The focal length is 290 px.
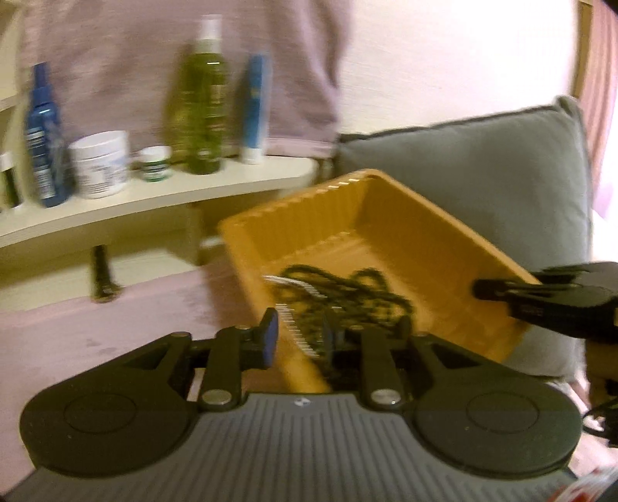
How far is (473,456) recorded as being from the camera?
36 millimetres

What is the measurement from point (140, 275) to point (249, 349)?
0.26 metres

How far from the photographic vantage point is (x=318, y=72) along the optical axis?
1.092 ft

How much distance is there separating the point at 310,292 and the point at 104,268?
0.22 metres

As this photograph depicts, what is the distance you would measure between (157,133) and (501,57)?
0.89 meters

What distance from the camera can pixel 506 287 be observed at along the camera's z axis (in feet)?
0.63

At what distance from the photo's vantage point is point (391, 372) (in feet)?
0.23

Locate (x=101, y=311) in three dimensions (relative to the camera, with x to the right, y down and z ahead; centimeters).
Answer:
(-20.2, 6.7, 23.4)

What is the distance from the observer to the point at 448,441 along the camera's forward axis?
1.62 inches

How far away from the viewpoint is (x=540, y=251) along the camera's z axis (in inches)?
9.62

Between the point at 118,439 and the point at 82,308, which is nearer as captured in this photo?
the point at 118,439

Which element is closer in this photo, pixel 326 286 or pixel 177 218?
pixel 326 286

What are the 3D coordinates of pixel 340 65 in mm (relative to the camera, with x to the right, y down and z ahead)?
(53, -252, 343)

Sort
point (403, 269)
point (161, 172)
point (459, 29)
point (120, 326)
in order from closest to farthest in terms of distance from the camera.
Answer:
point (120, 326)
point (161, 172)
point (403, 269)
point (459, 29)

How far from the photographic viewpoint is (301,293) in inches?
11.32

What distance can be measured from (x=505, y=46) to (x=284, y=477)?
0.98m

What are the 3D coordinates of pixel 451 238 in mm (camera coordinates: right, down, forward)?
(145, -7, 253)

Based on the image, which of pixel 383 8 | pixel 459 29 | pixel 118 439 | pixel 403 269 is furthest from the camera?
pixel 459 29

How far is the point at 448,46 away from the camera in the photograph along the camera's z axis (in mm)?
459

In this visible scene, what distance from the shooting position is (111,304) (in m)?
0.24

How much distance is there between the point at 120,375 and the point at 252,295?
0.16m

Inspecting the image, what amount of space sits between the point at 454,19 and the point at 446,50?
0.275ft
